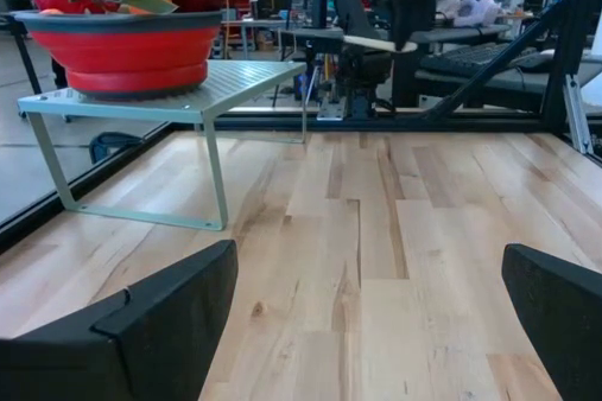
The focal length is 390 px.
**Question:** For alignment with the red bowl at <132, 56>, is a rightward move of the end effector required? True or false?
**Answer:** false

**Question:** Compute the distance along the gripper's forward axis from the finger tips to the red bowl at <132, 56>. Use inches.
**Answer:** 12.6 inches

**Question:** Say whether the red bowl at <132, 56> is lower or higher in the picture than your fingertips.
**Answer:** higher

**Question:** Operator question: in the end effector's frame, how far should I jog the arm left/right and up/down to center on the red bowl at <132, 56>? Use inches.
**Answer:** left 8.8 inches / up 2.0 inches

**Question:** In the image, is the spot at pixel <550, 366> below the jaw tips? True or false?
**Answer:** true

